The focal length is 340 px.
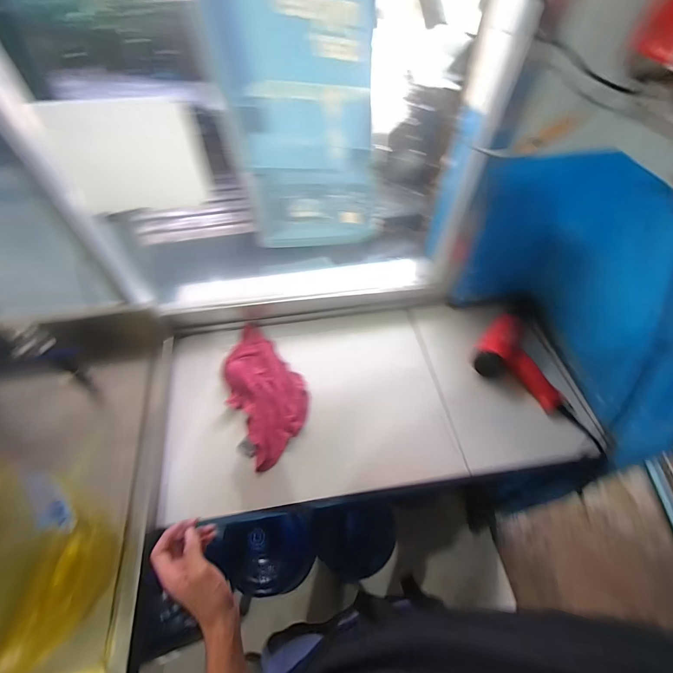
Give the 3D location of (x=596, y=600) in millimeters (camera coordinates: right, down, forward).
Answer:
(914, 930, 1212)

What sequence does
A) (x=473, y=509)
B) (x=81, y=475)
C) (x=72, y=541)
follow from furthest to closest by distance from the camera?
(x=473, y=509), (x=81, y=475), (x=72, y=541)

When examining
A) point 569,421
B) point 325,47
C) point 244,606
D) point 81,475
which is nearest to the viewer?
point 325,47

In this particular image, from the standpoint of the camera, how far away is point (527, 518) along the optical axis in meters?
1.35

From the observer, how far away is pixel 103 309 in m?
0.71

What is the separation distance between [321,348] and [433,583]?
0.97m

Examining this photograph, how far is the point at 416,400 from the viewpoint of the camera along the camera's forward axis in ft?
2.42

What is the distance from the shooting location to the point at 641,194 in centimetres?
53.4

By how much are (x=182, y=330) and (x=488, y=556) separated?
1291 millimetres

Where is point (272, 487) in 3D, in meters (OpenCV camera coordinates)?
(-0.119, 0.283, 0.643)

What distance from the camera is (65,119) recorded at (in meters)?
0.52

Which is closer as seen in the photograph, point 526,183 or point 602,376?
point 526,183

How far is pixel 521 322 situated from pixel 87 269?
96.1 centimetres

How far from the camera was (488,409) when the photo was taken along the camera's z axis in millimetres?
726

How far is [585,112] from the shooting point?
529mm

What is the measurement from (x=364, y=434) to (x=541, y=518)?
3.629ft

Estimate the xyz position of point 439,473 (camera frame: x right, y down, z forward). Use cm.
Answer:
(19.9, 26.6, 66.6)

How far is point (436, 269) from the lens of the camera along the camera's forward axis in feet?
2.71

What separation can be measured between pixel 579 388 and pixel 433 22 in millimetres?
1957

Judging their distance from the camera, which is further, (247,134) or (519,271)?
(519,271)

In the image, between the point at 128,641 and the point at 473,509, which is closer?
the point at 128,641

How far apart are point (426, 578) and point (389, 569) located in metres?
0.13

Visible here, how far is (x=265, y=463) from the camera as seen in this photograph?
2.132 ft
